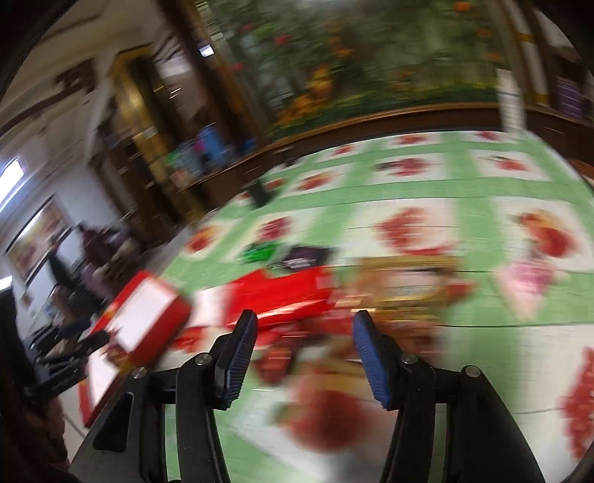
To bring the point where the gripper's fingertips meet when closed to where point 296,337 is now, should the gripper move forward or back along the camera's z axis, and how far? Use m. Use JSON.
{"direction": "forward", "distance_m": 0.061}

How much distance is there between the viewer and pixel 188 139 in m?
1.787

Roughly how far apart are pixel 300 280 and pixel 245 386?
0.113m

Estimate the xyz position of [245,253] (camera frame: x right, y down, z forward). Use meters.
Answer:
(-0.088, -0.003, 0.340)

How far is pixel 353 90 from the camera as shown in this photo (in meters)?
1.023

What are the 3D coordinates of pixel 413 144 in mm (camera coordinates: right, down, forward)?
(259, -262, 447)

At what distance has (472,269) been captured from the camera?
0.169 metres

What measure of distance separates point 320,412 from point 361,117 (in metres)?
1.318

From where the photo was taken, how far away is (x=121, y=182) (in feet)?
9.092

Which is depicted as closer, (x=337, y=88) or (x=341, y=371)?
(x=341, y=371)

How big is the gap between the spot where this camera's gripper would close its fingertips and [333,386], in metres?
0.067

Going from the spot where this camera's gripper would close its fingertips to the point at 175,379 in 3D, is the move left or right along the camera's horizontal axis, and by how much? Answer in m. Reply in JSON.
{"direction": "left", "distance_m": 0.049}

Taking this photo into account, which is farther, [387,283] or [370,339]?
[387,283]

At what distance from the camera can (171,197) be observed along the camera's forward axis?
85.46 inches

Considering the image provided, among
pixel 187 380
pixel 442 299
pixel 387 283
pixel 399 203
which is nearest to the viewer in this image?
pixel 187 380

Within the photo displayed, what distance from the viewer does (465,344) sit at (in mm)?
127

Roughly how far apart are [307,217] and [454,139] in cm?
40.1

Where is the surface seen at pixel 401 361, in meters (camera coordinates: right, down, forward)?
(0.036, 0.039, 0.072)

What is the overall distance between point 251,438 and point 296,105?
1.505 m

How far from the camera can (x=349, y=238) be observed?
0.277m

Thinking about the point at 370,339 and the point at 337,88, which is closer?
the point at 370,339

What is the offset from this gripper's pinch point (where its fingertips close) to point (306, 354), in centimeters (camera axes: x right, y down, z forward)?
(0.2, 4.7, 5.1)

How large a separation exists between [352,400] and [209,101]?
1826mm

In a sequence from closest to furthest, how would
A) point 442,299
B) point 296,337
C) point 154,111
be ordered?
point 442,299
point 296,337
point 154,111

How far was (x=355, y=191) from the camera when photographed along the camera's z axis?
14.56 inches

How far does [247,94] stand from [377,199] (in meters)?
1.464

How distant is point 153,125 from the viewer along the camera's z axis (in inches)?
61.08
